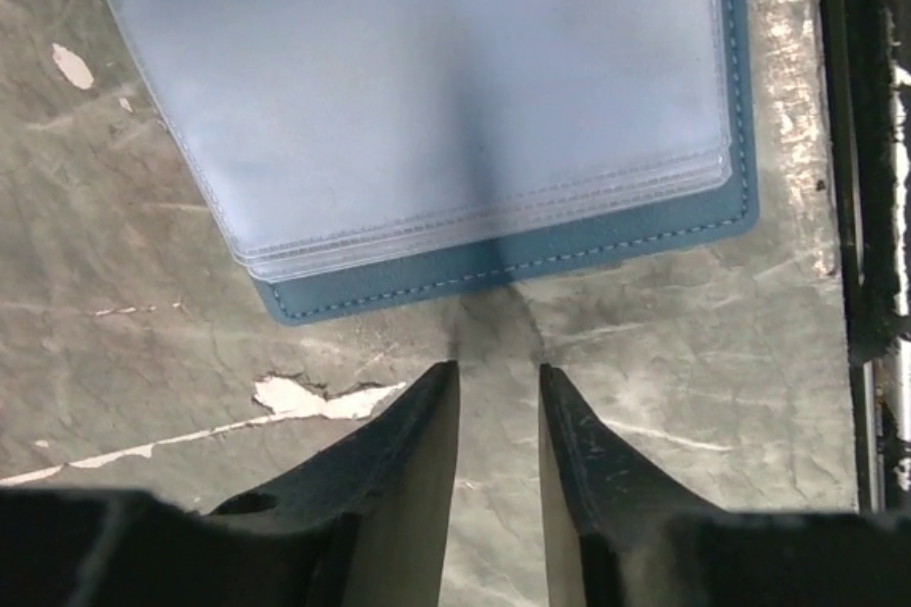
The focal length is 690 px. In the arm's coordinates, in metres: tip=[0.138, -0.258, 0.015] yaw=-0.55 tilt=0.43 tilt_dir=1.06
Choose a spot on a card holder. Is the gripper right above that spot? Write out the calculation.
Card holder: at (450, 89)
Where the gripper would land: (500, 361)
Gap right in the picture ≈ -0.008 m
Gap up in the picture ≈ 0.062 m
Picture right, in the arm's axes = (cos(yaw), sin(yaw)) = (cos(-0.55), sin(-0.55)) = (0.853, -0.523)
Picture up, in the arm's axes = (-sin(yaw), cos(yaw)) = (0.523, 0.853)
Move = gap right × picture right + gap up × picture up = -0.008 × (0.853, -0.523) + 0.062 × (0.523, 0.853) = (0.026, 0.057) m
Goal = tip + move = (0.138, -0.258) + (0.026, 0.057) = (0.164, -0.201) m
Distance to move = √(0.026² + 0.057²) = 0.063 m
Lined up (within 0.02 m)? 0.063 ≥ 0.02, so no
